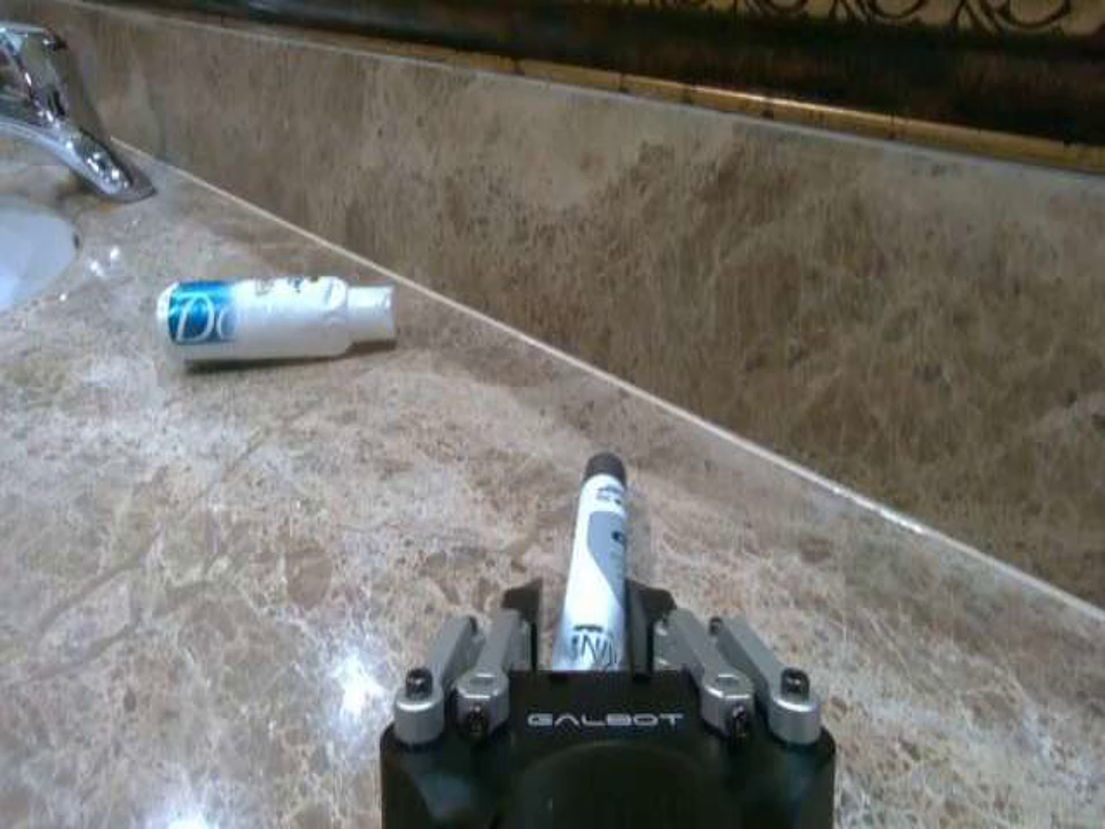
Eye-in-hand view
> How long is the small white tube at pixel (254, 318) please? I need it in m.
0.138
> Which is closer to the camera if you compare the dark cap at pixel (605, 465) and the small white tube at pixel (254, 318)?
dark cap
